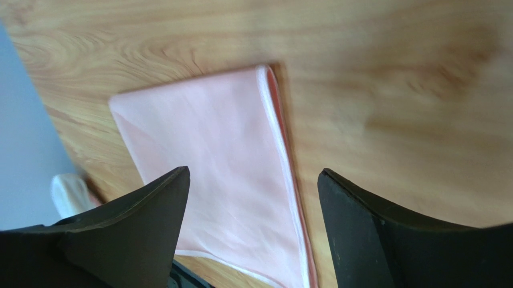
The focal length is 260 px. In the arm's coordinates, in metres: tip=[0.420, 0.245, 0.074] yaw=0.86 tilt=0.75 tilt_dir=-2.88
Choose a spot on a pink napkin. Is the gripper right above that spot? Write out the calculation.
Pink napkin: at (202, 123)
Spot straight below the gripper: (304, 134)
Offset right in the image ≈ -0.110 m
Offset up in the image ≈ -0.018 m (measured parallel to the ground, though from here the point appears above the landing spot)
Image right, in the arm's axes = (cos(yaw), sin(yaw)) = (cos(0.86), sin(0.86)) = (0.652, 0.758)
Image up, in the arm's axes = (-sin(yaw), cos(yaw)) = (-0.758, 0.652)
Move = offset right * image right + offset up * image up = -0.110 * (0.652, 0.758) + (-0.018) * (-0.758, 0.652) = (-0.058, -0.095) m
Target = tip + move = (0.420, 0.245) + (-0.058, -0.095) = (0.362, 0.150) m
Distance to move = sqrt((-0.058)^2 + (-0.095)^2) = 0.111 m
Lined up (within 0.02 m)? 0.111 >= 0.02, so no
